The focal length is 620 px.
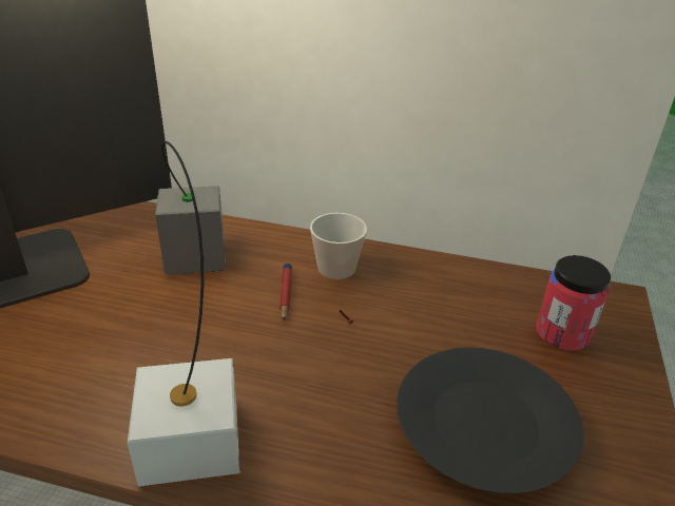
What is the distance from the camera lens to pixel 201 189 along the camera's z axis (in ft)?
3.22

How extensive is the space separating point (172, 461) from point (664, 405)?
2.013 feet

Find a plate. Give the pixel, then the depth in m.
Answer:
(489, 420), 0.759 m

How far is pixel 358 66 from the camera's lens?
3.854 ft

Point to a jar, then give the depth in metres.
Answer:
[573, 303], 0.818 metres

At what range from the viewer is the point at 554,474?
68.0cm

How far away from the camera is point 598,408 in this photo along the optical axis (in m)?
0.79

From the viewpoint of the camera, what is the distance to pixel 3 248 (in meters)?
0.92

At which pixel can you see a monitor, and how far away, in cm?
[19, 139], 87.8 cm

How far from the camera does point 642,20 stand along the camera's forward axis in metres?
1.01

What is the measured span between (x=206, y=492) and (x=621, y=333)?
0.62 metres

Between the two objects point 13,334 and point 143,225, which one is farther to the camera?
point 143,225

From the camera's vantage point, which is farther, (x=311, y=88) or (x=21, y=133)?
(x=311, y=88)

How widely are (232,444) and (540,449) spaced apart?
1.171 feet

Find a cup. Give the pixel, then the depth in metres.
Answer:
(338, 254), 0.950 metres

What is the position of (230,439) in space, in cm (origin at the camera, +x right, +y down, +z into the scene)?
(-11.3, 19.7, 65.5)

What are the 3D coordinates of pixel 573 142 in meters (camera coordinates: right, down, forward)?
(0.440, -0.206, 1.148)

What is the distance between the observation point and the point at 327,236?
101.6 centimetres

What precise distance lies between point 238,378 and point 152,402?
0.15m

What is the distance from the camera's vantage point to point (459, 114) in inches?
46.25
